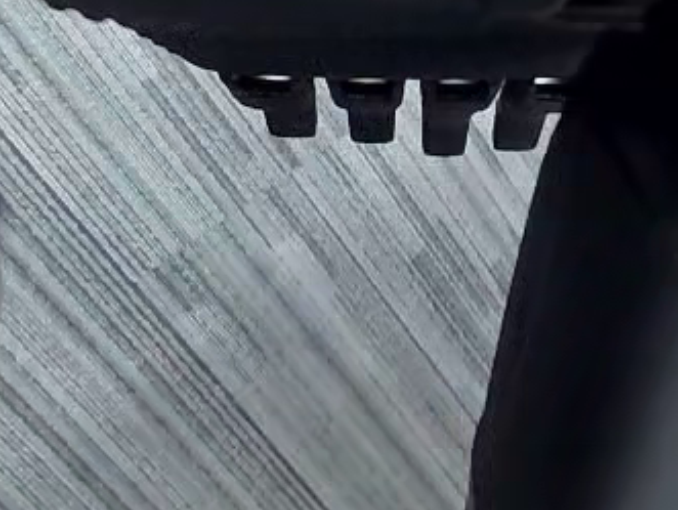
Give me the depth of point (367, 148).
A: 32.0 centimeters
B: 66.1 centimeters
C: 15.5 centimeters
B
Which is nearer in depth, point (156, 236) or point (472, 386)?
A: point (156, 236)
B: point (472, 386)
A
From point (324, 363), how far is point (472, 205)?
A: 12.6 centimeters
B: 3.2 centimeters
C: 6.3 centimeters
D: 24.9 centimeters
D
From this vantage point, how far off is point (324, 363)?
A: 38.3 centimeters
B: 63.6 centimeters
C: 23.1 centimeters
D: 13.9 centimeters
B
